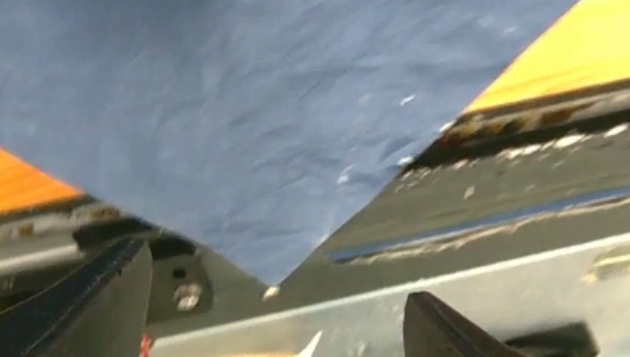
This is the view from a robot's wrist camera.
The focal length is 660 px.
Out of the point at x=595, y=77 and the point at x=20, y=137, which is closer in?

the point at x=20, y=137

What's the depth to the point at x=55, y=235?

0.285 m

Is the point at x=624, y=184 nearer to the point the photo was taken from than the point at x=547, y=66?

no

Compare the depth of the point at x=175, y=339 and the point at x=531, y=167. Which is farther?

the point at x=175, y=339

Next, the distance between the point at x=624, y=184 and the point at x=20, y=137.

0.301 m

